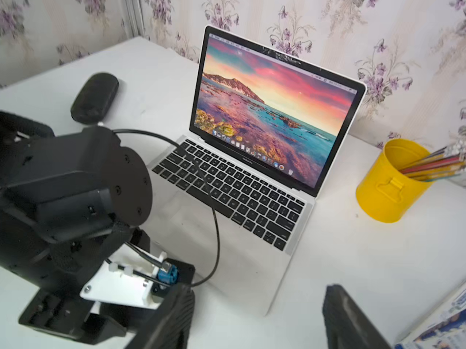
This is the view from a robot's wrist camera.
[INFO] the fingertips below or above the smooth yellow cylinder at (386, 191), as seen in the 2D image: below
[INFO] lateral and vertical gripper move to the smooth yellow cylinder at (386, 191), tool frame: 21.5 centimeters right, then 13.9 centimeters down
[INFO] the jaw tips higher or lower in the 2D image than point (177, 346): higher
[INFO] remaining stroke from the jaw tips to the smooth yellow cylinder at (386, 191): 27.7 centimeters
